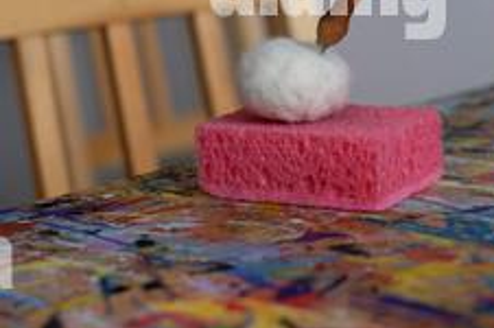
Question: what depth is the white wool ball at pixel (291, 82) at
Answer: approx. 880 mm

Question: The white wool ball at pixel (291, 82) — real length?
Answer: approx. 48 mm

